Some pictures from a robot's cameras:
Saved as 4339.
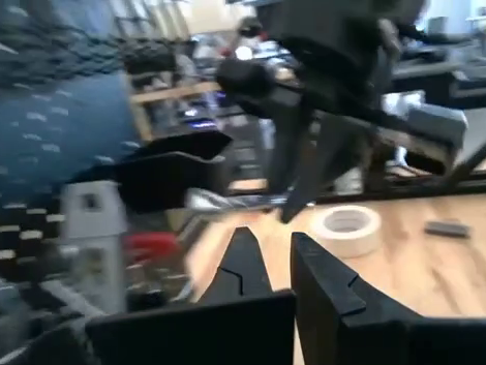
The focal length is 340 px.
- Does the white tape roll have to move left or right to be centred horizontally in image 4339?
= left
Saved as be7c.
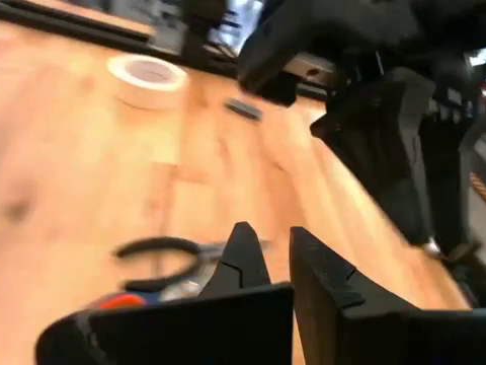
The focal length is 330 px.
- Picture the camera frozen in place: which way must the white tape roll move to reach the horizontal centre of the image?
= right
